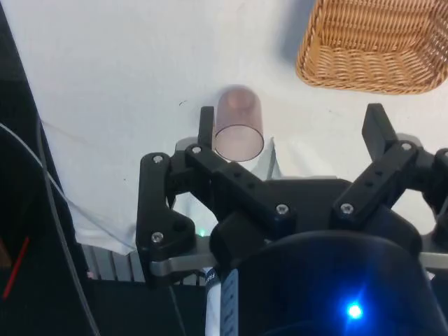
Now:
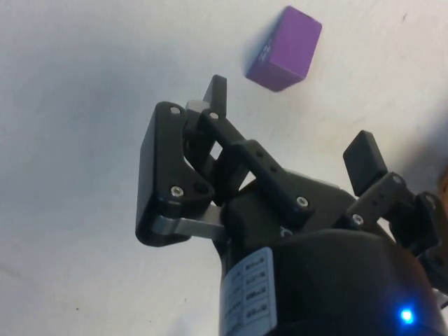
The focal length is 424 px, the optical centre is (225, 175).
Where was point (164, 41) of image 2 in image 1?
out of view
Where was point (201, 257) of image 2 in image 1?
[184, 128]
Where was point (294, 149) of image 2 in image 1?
[209, 36]
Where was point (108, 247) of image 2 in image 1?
[125, 130]
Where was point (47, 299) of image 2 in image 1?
[103, 175]
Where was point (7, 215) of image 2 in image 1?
[60, 118]
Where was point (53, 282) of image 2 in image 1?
[102, 162]
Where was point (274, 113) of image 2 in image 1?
[186, 15]
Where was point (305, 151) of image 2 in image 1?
[216, 36]
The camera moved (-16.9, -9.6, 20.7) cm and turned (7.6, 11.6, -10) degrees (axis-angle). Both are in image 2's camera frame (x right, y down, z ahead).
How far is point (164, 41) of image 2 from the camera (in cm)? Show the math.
In image 1: out of view, so can't triangulate
Estimated depth ≈ 30.0 cm
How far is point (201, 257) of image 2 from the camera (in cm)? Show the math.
In image 1: (184, 128)
Lens distortion: small
With the camera's turn undone = (184, 128) rotated by (-7.6, -11.6, 10) degrees = (100, 169)
Shift in x = 100 - 201 = -101 px
Pixels from centre = 100 - 225 = -125 px
Depth = (focal length * move right - pixels from centre * move ahead) / shift = (424 * (-16.9) - (-125) * 20.7) / (-101) = (-7165.6 - (-2587.5)) / (-101) = -4578.1 / (-101) = 45.3 cm
